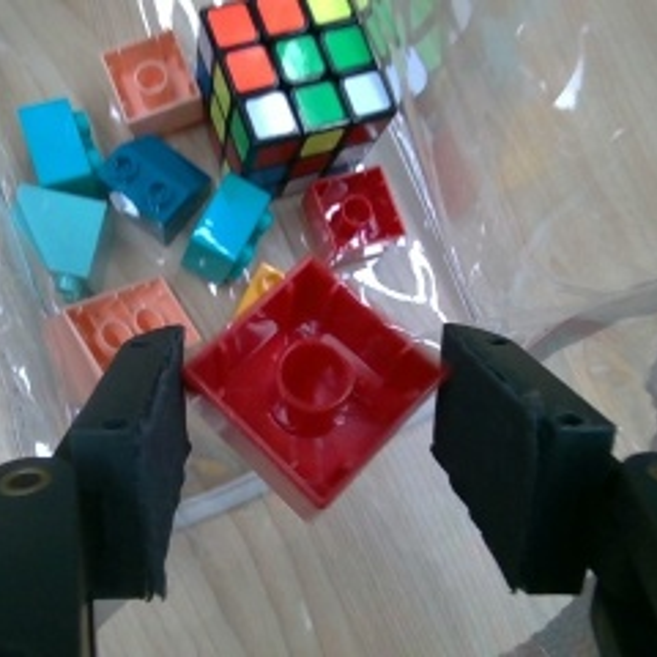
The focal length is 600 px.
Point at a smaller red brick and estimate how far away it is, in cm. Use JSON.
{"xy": [351, 212], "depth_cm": 24.7}
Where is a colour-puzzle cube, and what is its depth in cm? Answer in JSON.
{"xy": [294, 75], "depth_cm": 20.6}
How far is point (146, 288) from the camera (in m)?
0.22
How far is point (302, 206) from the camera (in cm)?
25.8
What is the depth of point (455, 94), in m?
0.28
